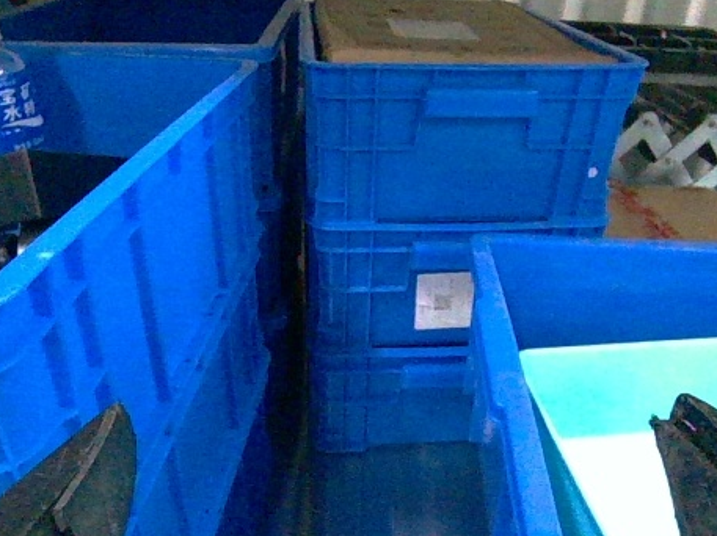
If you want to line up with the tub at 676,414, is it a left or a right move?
right
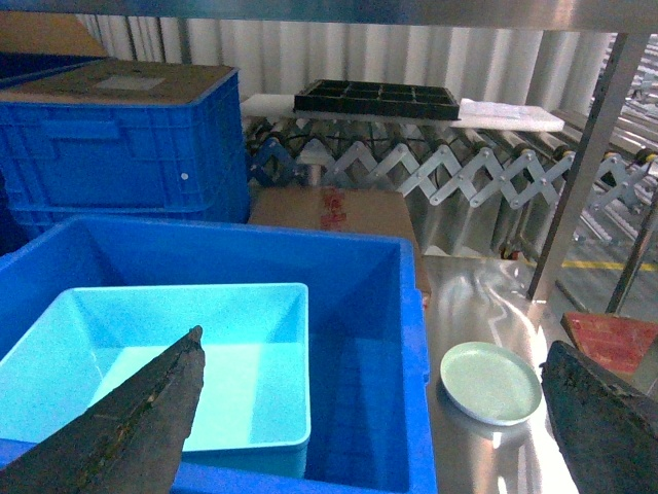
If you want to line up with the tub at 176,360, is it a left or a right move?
left
